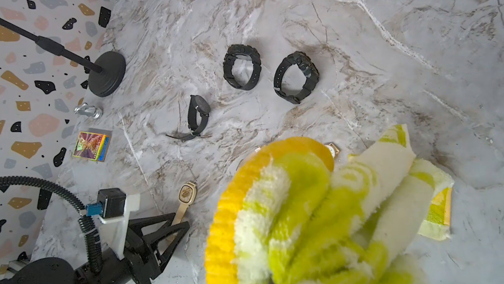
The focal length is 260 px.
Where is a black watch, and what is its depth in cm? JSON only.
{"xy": [297, 59], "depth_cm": 41.9}
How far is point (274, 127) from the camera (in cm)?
46.2
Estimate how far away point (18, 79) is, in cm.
61.5
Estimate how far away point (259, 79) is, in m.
0.498
